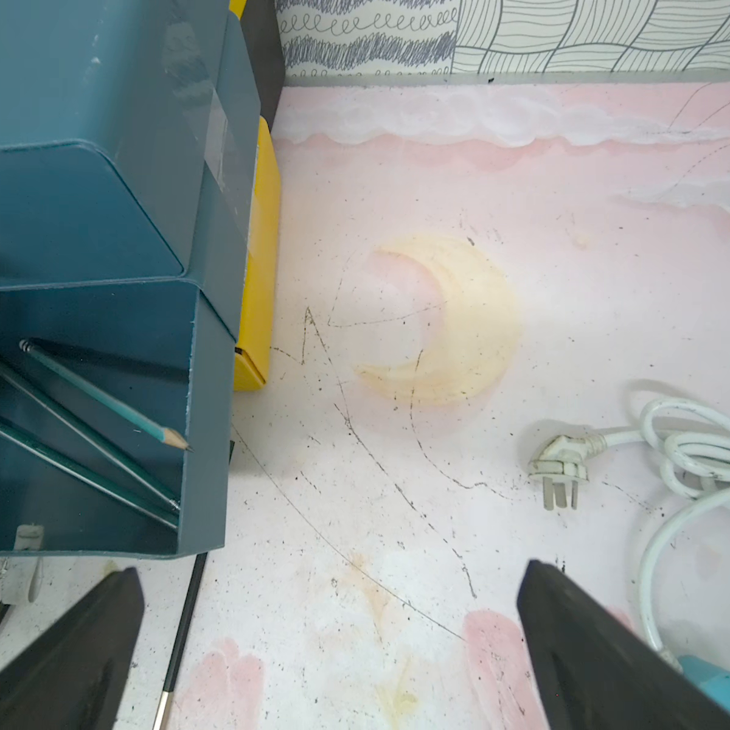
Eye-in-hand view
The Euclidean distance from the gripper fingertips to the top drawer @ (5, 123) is 16.9 cm.
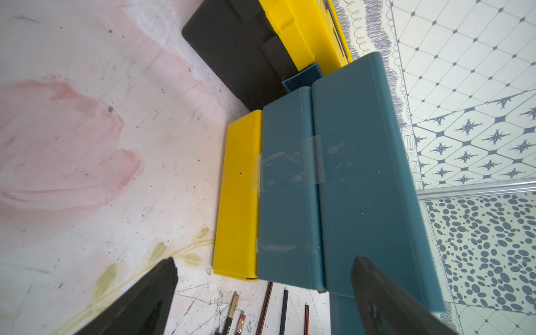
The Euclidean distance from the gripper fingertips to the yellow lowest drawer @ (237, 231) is 14.2 cm.
